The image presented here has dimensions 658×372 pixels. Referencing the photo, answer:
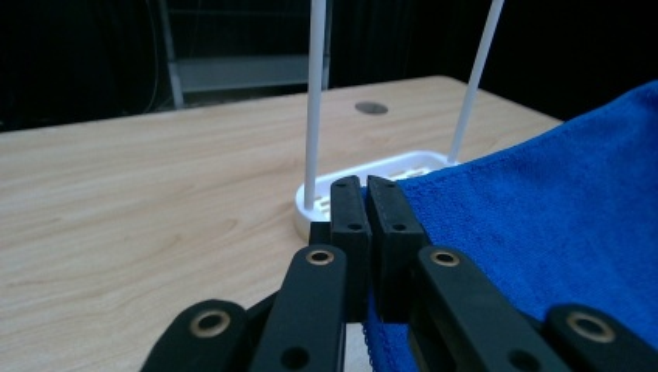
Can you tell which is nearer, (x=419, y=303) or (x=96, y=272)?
(x=419, y=303)

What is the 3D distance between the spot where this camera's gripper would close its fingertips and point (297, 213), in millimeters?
146

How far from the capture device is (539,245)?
0.592ft

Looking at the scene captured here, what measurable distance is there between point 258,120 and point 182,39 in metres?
1.585

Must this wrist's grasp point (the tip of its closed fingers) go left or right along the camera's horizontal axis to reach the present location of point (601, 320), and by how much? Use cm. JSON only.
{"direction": "right", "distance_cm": 3.7}

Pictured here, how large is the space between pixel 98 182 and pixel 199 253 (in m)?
0.135

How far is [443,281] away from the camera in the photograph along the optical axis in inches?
2.52

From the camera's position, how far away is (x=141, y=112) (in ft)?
5.847

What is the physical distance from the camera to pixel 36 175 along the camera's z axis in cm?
29.6

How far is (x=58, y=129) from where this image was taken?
36.5cm

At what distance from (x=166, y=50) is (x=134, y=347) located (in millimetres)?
1490

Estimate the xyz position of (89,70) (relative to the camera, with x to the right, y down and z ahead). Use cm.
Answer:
(-90.6, -43.8, 125.9)

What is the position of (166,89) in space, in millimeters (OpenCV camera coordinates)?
(-859, -515, 1770)

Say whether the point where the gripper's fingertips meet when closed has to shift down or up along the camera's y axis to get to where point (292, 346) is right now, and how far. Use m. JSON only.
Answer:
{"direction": "down", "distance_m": 0.018}

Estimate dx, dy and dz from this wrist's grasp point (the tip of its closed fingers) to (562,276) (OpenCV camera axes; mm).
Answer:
(115, 41, 65)

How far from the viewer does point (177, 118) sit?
1.349 feet

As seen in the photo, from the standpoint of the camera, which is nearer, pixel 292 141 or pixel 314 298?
pixel 314 298

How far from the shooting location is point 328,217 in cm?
24.7

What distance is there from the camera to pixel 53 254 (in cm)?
22.7

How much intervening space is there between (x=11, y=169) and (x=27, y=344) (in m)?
0.201

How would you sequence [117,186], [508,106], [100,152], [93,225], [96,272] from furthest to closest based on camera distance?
[508,106]
[100,152]
[117,186]
[93,225]
[96,272]

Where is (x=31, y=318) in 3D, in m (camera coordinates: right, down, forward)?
(-0.168, 0.075, 0.189)

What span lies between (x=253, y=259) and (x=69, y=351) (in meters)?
0.110

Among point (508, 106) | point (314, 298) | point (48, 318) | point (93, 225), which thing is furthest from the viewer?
point (508, 106)

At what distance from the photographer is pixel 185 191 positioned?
29.5cm

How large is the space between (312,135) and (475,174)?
3.87 inches

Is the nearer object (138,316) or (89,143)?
(138,316)
